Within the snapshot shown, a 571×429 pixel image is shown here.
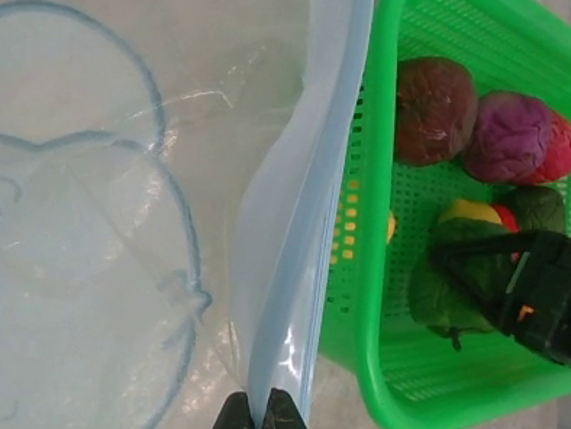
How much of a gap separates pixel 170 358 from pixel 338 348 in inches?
3.58

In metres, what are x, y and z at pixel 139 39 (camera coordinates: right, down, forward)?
(-0.075, -0.089, 0.289)

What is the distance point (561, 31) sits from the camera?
1.395 ft

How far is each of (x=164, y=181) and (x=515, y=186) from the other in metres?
0.36

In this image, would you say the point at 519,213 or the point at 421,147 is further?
the point at 519,213

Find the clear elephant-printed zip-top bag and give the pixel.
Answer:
[6, 281]

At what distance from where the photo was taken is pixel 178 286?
30.8cm

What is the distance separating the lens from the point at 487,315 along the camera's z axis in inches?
14.37

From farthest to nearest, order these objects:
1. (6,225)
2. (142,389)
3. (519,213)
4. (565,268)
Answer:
(519,213) → (565,268) → (142,389) → (6,225)

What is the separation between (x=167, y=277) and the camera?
30.3cm

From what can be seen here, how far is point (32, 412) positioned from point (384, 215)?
0.19m

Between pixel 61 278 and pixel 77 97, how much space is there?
0.09 m

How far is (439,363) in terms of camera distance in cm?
40.1

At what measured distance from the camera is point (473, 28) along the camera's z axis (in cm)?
38.4

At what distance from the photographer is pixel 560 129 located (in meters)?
0.49

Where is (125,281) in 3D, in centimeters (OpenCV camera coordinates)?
(-8.2, 3.5, 28.6)

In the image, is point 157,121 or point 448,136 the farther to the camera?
point 448,136

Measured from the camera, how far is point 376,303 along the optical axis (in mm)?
280
